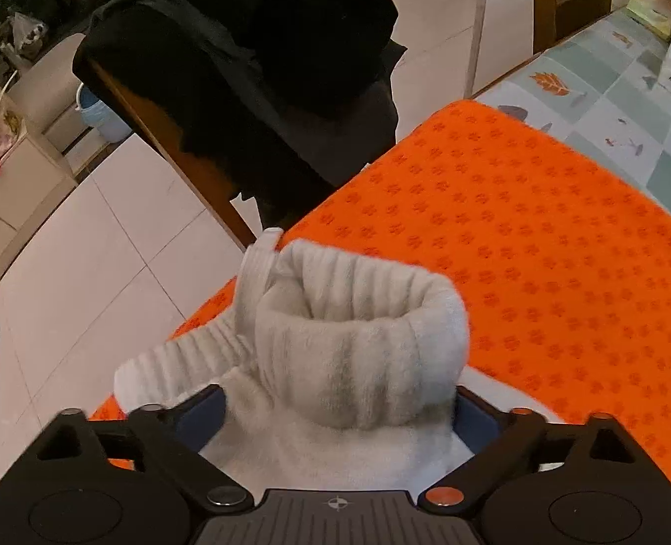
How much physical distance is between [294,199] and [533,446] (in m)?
0.531

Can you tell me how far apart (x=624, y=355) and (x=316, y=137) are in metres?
0.446

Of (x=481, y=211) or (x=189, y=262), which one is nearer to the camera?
(x=481, y=211)

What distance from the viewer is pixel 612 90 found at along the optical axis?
0.345m

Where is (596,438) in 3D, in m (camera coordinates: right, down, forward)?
(0.066, 0.040, 0.070)

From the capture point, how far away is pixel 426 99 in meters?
1.427

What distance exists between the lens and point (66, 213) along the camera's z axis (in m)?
1.484

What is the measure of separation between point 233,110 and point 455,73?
4.716ft

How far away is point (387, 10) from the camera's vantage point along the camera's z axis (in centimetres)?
34.8

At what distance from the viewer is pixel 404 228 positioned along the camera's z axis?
288 millimetres

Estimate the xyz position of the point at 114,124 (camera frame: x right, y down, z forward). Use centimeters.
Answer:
(-113.5, -78.8, 156.9)

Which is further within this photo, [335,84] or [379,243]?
[335,84]

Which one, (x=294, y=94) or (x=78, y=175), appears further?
(x=78, y=175)

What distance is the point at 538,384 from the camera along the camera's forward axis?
8.90 inches

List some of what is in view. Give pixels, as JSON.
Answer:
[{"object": "pale leaf-patterned cloth", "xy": [640, 118]}, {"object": "bunched ribbed cuff", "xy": [357, 346]}]

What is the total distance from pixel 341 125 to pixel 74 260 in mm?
1435

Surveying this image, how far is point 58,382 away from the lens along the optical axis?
1110mm

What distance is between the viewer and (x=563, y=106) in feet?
1.092
